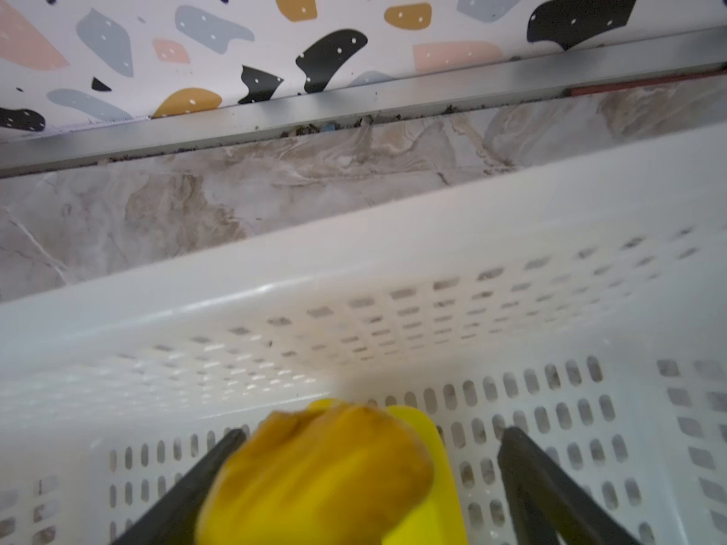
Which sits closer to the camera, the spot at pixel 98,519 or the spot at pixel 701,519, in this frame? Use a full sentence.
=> Out of the spot at pixel 98,519 and the spot at pixel 701,519, closest to the camera is the spot at pixel 701,519.
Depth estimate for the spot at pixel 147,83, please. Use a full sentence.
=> The estimated depth of the spot at pixel 147,83 from the camera is 21.2 centimetres.
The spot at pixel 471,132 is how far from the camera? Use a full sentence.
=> The distance from the camera to the spot at pixel 471,132 is 17.4 centimetres.
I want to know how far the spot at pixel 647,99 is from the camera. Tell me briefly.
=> The depth of the spot at pixel 647,99 is 15.8 centimetres.
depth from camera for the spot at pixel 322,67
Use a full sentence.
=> The range from the camera to the spot at pixel 322,67 is 19.4 centimetres.
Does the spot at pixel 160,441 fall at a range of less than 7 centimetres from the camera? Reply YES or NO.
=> NO
